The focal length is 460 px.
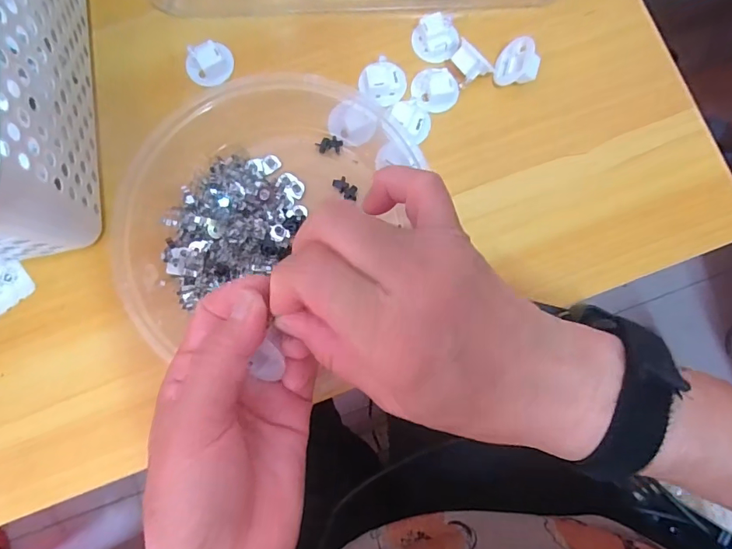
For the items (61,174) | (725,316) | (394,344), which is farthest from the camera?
(725,316)

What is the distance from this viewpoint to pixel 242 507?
0.599 feet

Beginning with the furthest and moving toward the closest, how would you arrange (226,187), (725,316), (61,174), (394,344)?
(725,316), (226,187), (61,174), (394,344)

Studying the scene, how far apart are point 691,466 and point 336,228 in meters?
0.16

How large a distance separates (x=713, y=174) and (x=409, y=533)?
1.074ft

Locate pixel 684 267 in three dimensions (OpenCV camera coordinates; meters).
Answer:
(0.566, -0.012, 0.826)

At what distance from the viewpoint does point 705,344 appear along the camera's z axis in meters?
0.79

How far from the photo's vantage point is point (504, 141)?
326 millimetres

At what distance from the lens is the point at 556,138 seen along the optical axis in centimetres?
32.2

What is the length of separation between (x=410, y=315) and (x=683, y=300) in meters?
0.85

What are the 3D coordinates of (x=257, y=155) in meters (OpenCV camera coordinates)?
(-0.074, -0.081, 0.315)

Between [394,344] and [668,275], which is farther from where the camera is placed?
[668,275]

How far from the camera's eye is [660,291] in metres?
0.81

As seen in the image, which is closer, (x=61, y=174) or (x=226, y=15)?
(x=61, y=174)

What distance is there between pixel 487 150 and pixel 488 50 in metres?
0.07

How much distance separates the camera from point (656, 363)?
178 mm

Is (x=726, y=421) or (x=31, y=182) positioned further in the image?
(x=31, y=182)

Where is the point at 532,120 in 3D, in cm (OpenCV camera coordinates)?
(11.7, -10.8, 32.6)

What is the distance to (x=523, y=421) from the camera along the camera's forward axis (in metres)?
0.17

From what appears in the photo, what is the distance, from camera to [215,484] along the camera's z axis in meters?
0.18

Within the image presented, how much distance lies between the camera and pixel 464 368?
6.45 inches

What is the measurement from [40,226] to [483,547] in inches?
12.89

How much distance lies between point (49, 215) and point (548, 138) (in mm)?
314
